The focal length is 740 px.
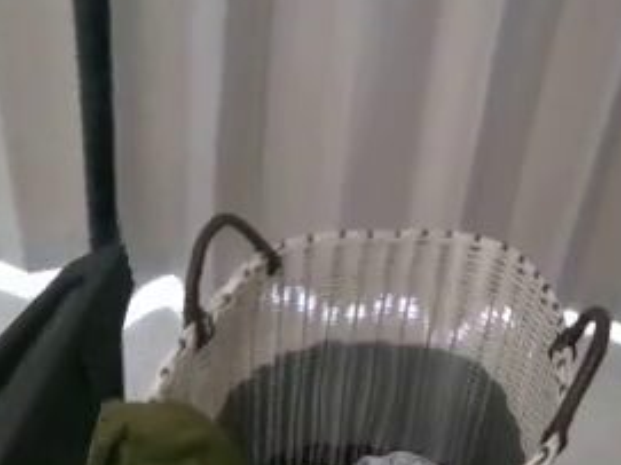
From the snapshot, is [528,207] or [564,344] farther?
[528,207]

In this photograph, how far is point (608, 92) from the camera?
3.896ft

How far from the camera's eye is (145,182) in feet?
4.25

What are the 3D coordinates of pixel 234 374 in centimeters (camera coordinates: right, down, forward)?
(-7.5, 14.1, 73.1)

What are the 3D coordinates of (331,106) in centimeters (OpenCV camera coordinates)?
(3.4, -20.6, 123.8)

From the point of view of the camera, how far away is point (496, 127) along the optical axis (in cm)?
123.4

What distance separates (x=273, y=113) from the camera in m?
1.24

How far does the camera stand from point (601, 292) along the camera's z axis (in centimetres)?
139.0

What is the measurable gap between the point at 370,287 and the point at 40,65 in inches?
28.30

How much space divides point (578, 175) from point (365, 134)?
371 mm

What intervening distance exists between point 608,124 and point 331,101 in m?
0.46

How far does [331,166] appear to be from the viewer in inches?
50.72

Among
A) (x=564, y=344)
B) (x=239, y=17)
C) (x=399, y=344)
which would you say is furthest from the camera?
(x=239, y=17)

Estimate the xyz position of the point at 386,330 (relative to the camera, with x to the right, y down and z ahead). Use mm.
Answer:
(87, 114, 848)

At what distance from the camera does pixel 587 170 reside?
48.89 inches

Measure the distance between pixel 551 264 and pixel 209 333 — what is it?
2.819 ft

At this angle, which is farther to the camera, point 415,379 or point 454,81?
point 454,81

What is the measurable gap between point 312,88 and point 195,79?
18.6 cm

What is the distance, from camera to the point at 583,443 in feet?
3.83

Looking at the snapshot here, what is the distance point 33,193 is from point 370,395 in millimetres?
765

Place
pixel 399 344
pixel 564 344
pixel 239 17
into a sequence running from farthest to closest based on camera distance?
pixel 239 17
pixel 399 344
pixel 564 344

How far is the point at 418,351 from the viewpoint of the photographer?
2.821 feet
